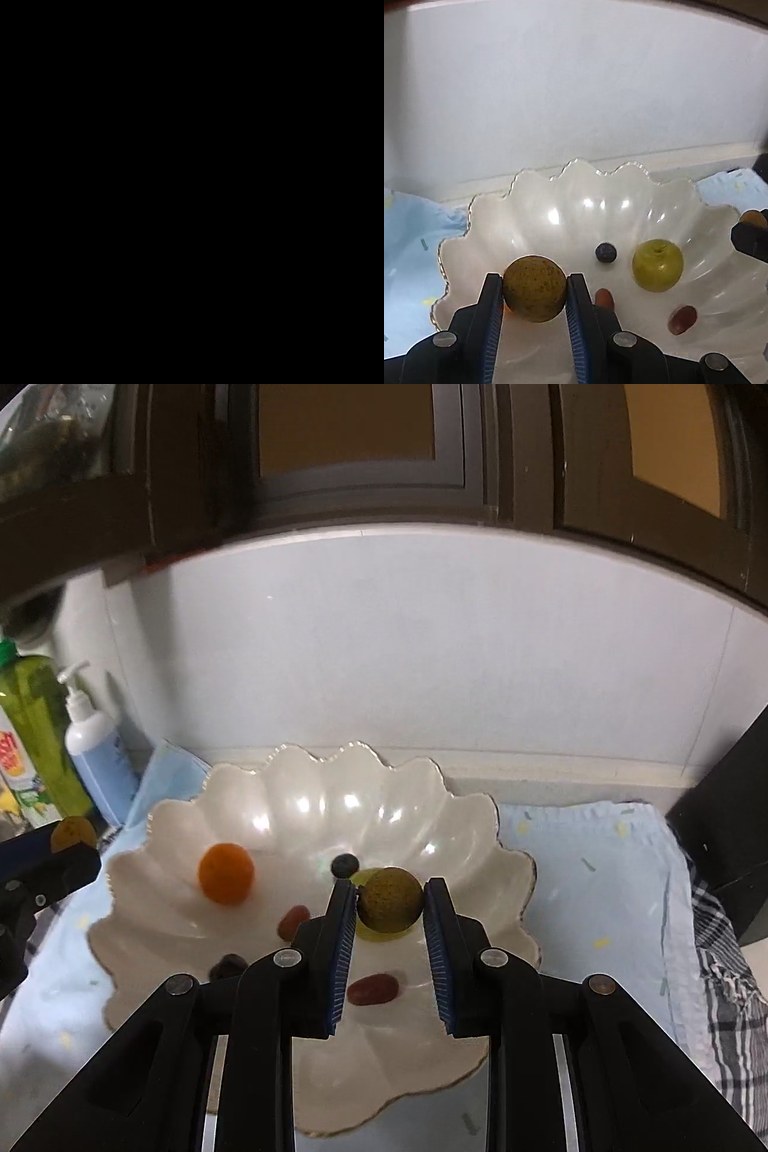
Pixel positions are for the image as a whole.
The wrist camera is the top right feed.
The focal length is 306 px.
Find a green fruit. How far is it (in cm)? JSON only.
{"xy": [657, 265], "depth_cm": 24.5}
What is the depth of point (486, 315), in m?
0.09
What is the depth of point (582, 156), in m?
0.35
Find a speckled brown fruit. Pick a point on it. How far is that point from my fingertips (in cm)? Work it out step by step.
Where the fingertips would meet: at (533, 284), depth ≈ 13.1 cm
Speckled brown fruit: at (535, 288), depth ≈ 10.9 cm
Forward = object depth - fingertip depth = 10.9 - 13.1 = -2.2 cm
Right of the fingertips ≈ 0.1 cm
Down from the fingertips ≈ -0.4 cm
Distance = √(forward² + right² + down²) = √((-2.2)² + 0.1² + (-0.4)²) = 2.2 cm
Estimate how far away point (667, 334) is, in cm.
22.7
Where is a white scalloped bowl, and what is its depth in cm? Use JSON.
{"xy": [637, 199], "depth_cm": 32.0}
